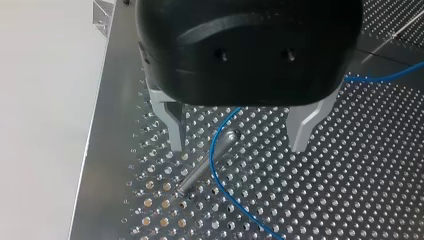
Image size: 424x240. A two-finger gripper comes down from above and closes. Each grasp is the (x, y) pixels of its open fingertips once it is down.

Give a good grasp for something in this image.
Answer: [[204, 158], [239, 153]]

